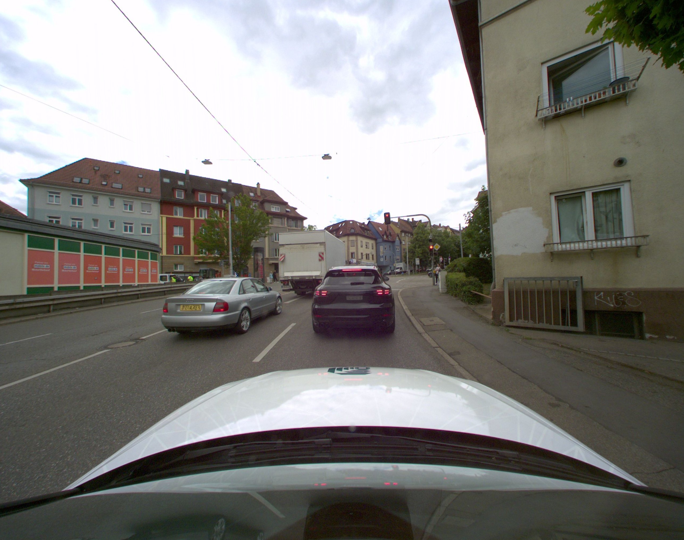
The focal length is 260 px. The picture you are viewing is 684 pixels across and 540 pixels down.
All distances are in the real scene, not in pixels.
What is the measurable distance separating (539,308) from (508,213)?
7.44 ft

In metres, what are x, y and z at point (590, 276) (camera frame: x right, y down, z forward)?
(5.16, 0.13, 5.32)

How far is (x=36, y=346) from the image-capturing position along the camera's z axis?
5.79 m

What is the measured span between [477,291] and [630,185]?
12.9 ft

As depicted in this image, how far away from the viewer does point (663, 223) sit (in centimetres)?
474

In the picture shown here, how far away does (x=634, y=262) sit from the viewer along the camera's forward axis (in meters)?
4.93

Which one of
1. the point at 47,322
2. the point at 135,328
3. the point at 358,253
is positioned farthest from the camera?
the point at 358,253

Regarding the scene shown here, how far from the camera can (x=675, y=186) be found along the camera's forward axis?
465cm

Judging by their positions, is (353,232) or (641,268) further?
(353,232)

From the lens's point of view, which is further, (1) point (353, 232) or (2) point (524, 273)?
(1) point (353, 232)

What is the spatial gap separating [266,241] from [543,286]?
52.4 metres

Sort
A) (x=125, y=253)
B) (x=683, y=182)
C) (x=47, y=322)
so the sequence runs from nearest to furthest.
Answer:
(x=683, y=182) < (x=47, y=322) < (x=125, y=253)

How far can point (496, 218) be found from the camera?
6285 mm

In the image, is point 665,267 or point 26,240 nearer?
point 665,267

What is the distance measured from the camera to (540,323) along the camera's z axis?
220 inches

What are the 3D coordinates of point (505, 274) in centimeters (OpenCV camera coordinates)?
(392, 9, 617)

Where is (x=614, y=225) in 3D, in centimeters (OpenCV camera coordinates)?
(553, -89, 518)

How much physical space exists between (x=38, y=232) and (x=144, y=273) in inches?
254

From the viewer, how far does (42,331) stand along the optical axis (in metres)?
7.36

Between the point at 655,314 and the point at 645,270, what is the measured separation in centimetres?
82

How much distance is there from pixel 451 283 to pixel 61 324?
1379 cm

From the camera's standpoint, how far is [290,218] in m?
57.2

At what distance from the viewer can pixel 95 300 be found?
12170mm
